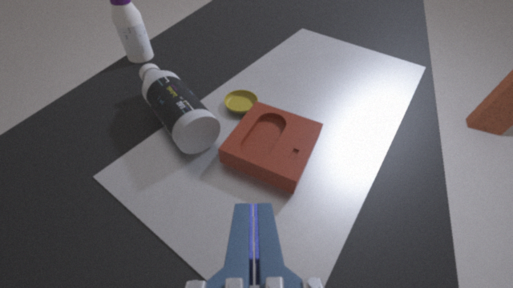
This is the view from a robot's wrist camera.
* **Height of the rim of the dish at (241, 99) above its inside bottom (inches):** 0.3 in
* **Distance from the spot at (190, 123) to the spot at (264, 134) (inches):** 3.6 in
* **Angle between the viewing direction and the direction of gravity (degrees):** 41 degrees
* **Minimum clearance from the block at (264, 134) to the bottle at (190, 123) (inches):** 0.6 in
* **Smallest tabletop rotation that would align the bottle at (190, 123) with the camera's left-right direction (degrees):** 53 degrees
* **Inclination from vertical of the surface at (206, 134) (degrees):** 0 degrees
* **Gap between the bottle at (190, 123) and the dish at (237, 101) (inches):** 1.5 in
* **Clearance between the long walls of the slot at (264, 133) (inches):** 1.5 in
